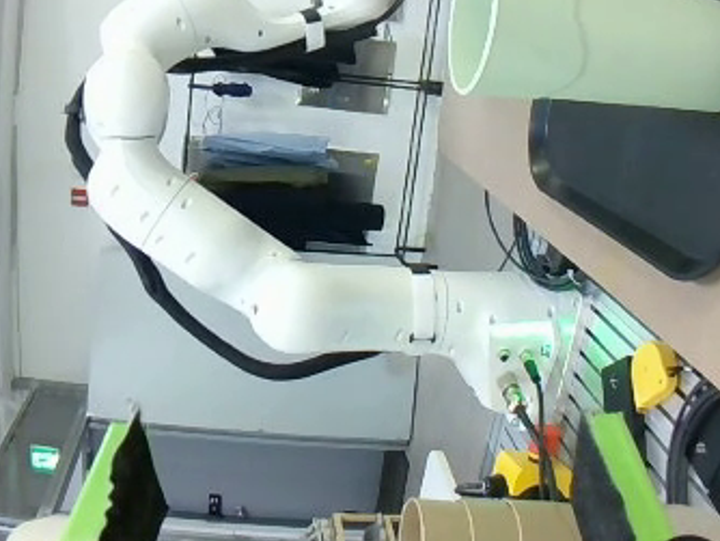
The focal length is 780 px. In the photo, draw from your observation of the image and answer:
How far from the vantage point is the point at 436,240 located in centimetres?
430.4

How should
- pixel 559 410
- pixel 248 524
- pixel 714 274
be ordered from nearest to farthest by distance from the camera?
pixel 714 274
pixel 559 410
pixel 248 524

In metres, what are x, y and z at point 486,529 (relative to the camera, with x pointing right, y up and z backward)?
(0.110, -0.228, -0.658)

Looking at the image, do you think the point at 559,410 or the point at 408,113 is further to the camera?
the point at 408,113

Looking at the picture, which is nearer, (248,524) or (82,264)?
(82,264)

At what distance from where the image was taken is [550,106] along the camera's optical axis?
2.222ft

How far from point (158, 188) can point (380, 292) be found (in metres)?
0.293

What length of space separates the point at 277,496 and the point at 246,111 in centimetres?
243.8

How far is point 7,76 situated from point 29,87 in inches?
8.51

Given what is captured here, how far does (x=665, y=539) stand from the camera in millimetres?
101

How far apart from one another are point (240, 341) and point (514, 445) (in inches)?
134.80

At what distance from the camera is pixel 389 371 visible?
4.575m

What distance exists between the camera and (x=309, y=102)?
13.774 ft

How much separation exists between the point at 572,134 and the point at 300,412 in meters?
4.105

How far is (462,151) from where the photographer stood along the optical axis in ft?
3.183

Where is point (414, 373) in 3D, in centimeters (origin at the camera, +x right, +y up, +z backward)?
(32.4, -61.4, -459.8)

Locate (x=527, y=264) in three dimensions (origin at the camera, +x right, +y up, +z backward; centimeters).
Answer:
(21.4, 0.7, -99.0)

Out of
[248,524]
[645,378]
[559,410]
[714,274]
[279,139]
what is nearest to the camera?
[714,274]

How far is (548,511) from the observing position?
0.682 m

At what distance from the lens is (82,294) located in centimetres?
435.2

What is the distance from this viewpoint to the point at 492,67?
374 mm

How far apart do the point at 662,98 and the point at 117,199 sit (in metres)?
0.682

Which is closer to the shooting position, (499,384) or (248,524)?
(499,384)
